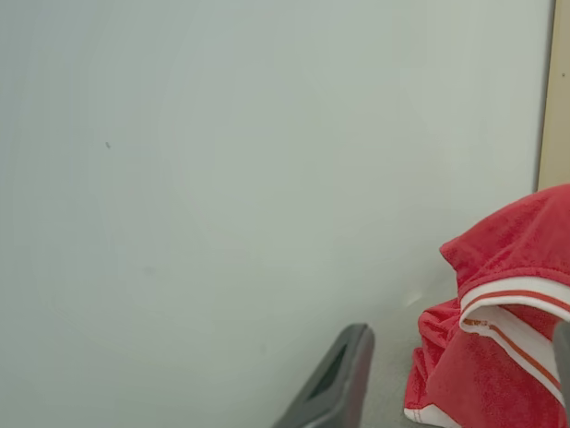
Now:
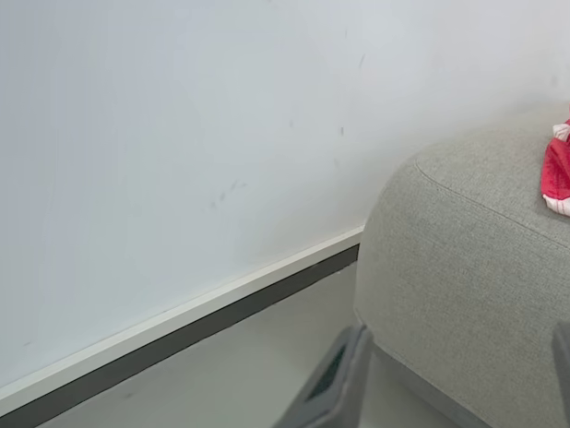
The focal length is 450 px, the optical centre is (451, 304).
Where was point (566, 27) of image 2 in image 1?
[471, 202]
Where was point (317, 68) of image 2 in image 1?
[237, 323]
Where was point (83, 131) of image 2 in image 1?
out of view
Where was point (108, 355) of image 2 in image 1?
out of view
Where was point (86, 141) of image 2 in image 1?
out of view
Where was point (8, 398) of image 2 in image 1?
out of view
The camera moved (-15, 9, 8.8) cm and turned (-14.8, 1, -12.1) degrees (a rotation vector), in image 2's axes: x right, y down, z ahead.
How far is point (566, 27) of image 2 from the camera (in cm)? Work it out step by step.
Same point in image 1: (471, 202)
Lens distortion: too large to triangulate
Depth ≈ 106.7 cm
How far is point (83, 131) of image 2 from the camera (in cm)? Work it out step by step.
Same point in image 1: out of view, so can't triangulate
Depth ≈ 39.7 cm
